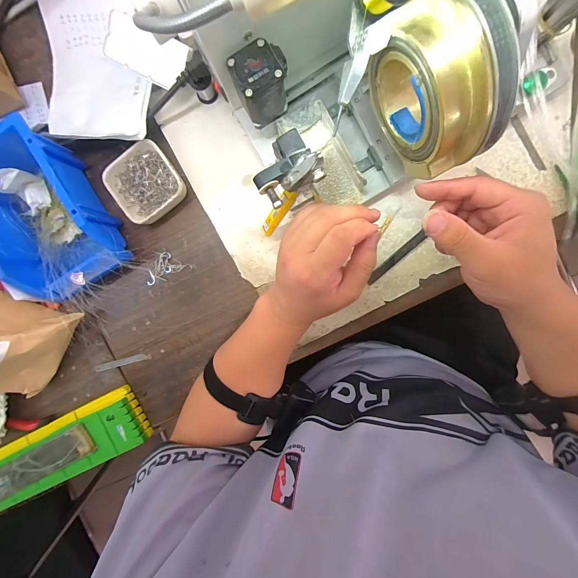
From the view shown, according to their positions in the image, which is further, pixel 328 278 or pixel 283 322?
pixel 283 322

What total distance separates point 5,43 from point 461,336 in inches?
29.01

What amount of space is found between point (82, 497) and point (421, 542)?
0.90 meters

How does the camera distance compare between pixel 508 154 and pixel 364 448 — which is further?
pixel 508 154

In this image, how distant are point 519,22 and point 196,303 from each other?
0.38 m

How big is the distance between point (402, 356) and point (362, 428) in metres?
0.15

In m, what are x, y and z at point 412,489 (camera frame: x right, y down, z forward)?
(0.106, 0.172, 0.246)

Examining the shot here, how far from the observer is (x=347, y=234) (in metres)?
0.22

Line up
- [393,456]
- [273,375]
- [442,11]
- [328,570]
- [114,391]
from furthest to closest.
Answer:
[114,391] > [273,375] > [393,456] > [328,570] > [442,11]

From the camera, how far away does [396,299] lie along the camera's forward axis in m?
0.38

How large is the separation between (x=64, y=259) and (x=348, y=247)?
36.1 cm

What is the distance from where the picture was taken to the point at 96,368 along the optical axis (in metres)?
0.41

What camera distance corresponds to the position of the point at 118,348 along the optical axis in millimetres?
403

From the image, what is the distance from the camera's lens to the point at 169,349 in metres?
0.40

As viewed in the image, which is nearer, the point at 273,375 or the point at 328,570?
the point at 328,570

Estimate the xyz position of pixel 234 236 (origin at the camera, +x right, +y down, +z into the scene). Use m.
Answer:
(-0.071, -0.069, 0.376)

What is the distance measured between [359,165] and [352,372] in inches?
10.39

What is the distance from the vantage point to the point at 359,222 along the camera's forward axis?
0.749ft

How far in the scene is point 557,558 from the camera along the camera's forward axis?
0.19m

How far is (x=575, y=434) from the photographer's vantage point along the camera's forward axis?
0.958ft

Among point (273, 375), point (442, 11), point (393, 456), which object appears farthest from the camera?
point (273, 375)

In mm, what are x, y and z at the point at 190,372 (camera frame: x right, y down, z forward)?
(-136, 115, 397)

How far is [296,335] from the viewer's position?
31.4 centimetres
